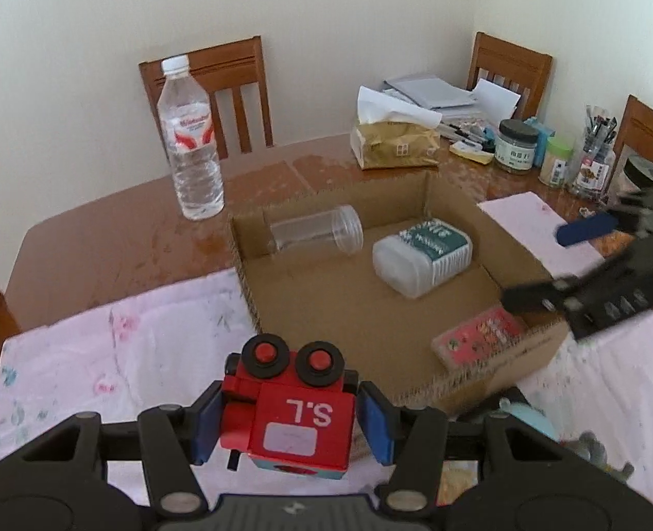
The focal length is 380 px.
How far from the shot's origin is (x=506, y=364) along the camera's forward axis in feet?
0.826

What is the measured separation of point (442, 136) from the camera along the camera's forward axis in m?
0.699

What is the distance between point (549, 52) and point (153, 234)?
4.538 ft

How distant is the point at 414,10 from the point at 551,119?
64.6cm

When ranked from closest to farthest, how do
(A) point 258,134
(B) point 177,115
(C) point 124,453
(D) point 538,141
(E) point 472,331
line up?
(C) point 124,453
(E) point 472,331
(B) point 177,115
(D) point 538,141
(A) point 258,134

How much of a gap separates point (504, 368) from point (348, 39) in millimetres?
1292

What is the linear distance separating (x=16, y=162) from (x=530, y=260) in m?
1.379

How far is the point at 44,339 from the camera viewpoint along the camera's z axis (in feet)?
1.104

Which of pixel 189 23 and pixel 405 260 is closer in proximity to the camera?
pixel 405 260

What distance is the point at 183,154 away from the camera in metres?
0.436

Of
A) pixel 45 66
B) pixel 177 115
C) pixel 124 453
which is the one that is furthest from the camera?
pixel 45 66

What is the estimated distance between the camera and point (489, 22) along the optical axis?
1.232m

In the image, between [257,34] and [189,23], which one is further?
[257,34]

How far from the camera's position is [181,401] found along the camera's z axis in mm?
292

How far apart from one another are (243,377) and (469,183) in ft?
1.740

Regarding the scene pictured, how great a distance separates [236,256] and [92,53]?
1.041m

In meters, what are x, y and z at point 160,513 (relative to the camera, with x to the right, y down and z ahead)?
(-0.028, 0.042, 0.051)

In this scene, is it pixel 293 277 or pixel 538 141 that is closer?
pixel 293 277

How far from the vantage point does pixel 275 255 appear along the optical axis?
14.95 inches

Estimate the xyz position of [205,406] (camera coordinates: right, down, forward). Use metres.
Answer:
(-0.037, 0.043, 0.109)

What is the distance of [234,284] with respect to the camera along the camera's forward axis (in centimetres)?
39.8

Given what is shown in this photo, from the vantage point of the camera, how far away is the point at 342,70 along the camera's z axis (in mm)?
1271

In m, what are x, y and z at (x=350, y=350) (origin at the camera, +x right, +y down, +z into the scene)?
(0.021, 0.071, 0.317)
